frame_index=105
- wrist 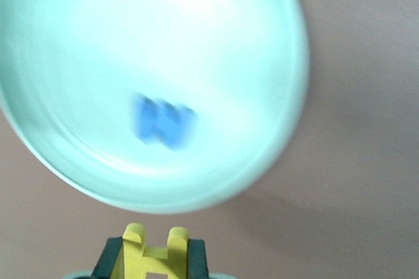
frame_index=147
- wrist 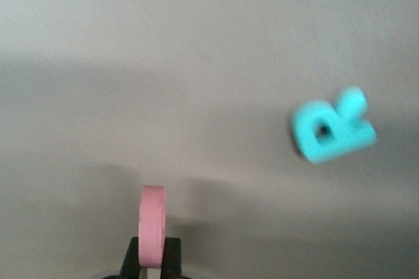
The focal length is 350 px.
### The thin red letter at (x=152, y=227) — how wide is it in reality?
1.1 cm

